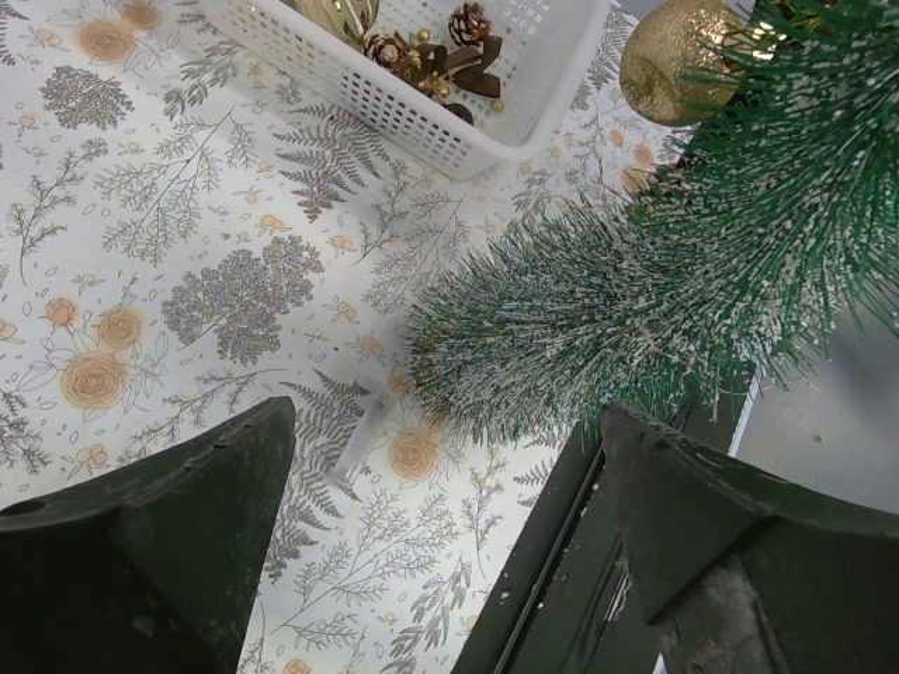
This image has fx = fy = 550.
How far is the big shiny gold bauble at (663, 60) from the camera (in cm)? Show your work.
True size ≈ 3.0 cm
Endpoints: (622, 56), (724, 66)
Apparent size = sqrt((724 - 622)^2 + (66 - 56)^2) = 102 px
Depth = focal length * true size / apparent size = 550 * 3.0 / 102 = 16.2 cm
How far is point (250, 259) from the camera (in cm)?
44.4
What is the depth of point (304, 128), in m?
0.493
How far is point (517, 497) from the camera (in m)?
0.467
